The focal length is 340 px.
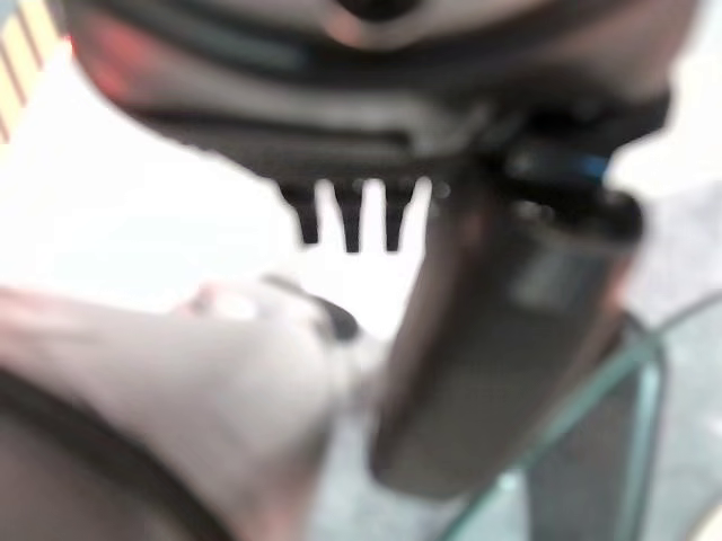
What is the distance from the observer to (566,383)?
6.2cm

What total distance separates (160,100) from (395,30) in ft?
0.104

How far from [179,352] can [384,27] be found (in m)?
0.072

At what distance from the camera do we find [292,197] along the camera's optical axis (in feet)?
0.431

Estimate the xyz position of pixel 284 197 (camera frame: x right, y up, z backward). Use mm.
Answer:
(-36, 34, -132)

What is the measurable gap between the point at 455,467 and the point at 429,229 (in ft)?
0.199

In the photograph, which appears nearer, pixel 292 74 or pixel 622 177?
pixel 292 74

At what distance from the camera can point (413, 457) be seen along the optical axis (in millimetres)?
87

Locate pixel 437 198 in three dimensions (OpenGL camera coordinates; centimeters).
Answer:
(1.2, 1.7, -6.6)

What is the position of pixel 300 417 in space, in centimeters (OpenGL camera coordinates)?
(-2.1, -3.6, -9.3)

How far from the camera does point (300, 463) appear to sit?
0.265 feet

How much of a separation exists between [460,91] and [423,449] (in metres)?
0.078

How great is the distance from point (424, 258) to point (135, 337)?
0.201ft

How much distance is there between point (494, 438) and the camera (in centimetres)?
7.5

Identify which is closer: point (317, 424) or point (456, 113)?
point (456, 113)

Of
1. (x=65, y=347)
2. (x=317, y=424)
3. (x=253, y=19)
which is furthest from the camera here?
(x=317, y=424)

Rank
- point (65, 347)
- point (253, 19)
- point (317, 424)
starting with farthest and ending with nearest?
1. point (317, 424)
2. point (65, 347)
3. point (253, 19)

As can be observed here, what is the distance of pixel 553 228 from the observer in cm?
4.6

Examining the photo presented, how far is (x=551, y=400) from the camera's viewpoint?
65 millimetres

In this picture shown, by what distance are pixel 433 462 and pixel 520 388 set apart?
0.124 ft

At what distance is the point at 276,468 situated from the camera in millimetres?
73

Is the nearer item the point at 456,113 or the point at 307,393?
the point at 456,113

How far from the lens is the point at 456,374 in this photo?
65mm
